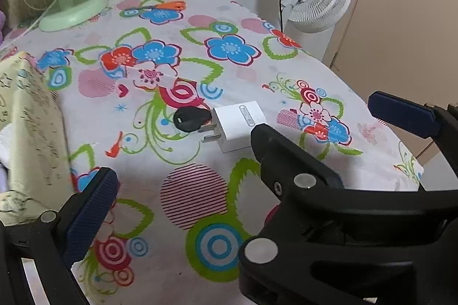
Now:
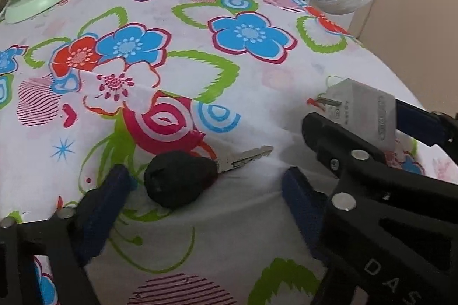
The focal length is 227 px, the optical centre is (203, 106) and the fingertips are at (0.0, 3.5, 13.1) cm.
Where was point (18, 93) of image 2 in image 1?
[77, 79]
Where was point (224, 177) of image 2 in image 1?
[215, 118]
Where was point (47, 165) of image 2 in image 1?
[110, 117]
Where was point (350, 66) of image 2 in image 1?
[296, 67]
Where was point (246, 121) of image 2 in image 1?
[227, 93]
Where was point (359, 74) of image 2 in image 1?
[301, 72]
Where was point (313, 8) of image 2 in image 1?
[279, 30]
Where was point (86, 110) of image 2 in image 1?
[135, 87]
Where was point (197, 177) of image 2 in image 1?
[201, 117]
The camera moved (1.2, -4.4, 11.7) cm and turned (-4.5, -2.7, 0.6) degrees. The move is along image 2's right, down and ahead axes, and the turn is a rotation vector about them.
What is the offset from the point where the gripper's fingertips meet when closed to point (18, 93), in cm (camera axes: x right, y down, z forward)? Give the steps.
Same point in image 1: (77, 79)
Lens distortion: too large to triangulate
Depth: about 15.5 cm
Right of the camera: about -16.8 cm
Down from the camera: about -1.2 cm
From the fingertips = (right, down, depth) - fingertips = (-16.8, -1.2, 15.5) - (0.0, 3.5, 13.1) = (-16.8, -4.7, 2.4) cm
Is that point where the fingertips would close? no
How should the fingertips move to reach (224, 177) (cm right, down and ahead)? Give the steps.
Same point in image 1: (215, 118)
Lens distortion: small
With the camera's turn undone = (215, 118) rotated by (4.5, 2.7, -0.6) degrees = (226, 100)
Disparity in y = 100 - 177 = -77 px
Pixels from centre = 100 - 106 = -6 px
Depth = (focal length * move down - pixels from centre * move ahead) / disparity = (227 * (-4.4) - (-6) * 11.7) / (-77) = (-998.8 - (-70.2)) / (-77) = -928.6 / (-77) = 12.1 cm
Right of the camera = (x - centre x) * depth / focal length = (224 - 203) * 12.1 / 227 = 1.1 cm
Down from the camera = (y - centre y) * depth / focal length = (177 - 106) * 12.1 / 227 = 3.8 cm
From the fingertips = (right, down, depth) - fingertips = (1.1, 3.8, 12.1) - (0.0, 3.5, 13.1) = (1.1, 0.3, -1.0) cm
Is that point where the fingertips would close? yes
